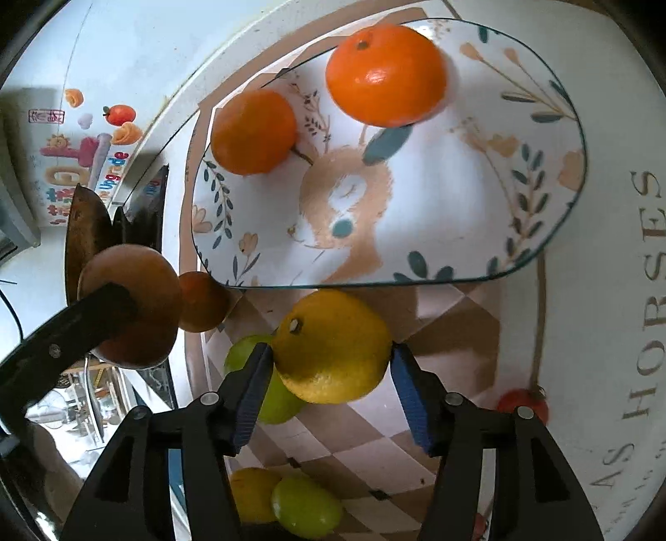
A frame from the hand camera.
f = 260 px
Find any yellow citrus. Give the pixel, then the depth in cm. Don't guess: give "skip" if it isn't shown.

column 333, row 346, 9.5 cm

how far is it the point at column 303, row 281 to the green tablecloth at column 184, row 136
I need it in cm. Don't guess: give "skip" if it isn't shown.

skip

